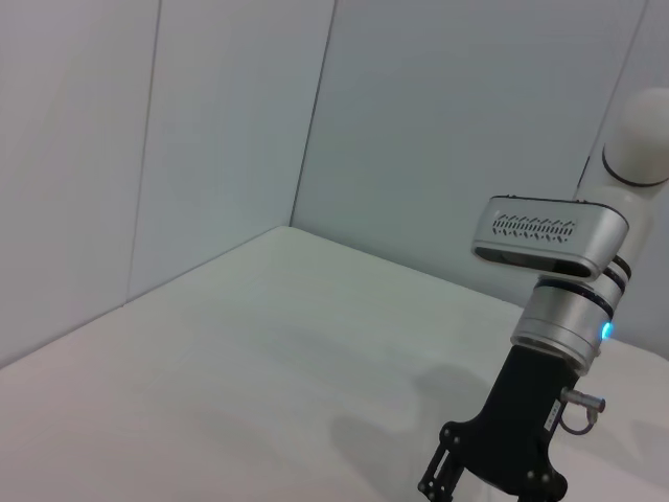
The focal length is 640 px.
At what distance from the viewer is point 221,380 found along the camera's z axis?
0.594 metres

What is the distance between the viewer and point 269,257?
2.890 ft

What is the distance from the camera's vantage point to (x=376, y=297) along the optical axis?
84.4cm

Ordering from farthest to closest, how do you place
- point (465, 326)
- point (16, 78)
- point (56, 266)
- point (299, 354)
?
point (465, 326)
point (299, 354)
point (56, 266)
point (16, 78)

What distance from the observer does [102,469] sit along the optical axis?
462 mm

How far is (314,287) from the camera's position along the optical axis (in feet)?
2.719

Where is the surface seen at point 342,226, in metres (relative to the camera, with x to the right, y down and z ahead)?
(0.023, -0.042, 0.983)

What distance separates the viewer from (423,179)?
915 mm

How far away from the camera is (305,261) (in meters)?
0.900

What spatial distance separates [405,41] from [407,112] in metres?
0.094

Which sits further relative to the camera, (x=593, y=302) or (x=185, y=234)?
(x=185, y=234)

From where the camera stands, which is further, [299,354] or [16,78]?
[299,354]

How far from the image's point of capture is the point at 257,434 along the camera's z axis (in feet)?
1.758

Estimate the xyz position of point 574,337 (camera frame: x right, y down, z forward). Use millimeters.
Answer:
(165, 56, 430)

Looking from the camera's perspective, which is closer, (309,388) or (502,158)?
(309,388)

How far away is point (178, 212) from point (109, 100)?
0.595ft

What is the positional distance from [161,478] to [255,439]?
0.289 ft

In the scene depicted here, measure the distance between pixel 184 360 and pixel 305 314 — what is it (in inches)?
7.24

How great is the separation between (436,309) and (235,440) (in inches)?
16.08

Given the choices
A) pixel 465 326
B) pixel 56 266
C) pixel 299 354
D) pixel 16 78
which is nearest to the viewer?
pixel 16 78

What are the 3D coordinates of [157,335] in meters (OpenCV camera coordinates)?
(-0.170, 0.081, 0.637)

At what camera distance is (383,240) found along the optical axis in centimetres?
96.7

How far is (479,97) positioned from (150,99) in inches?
18.32
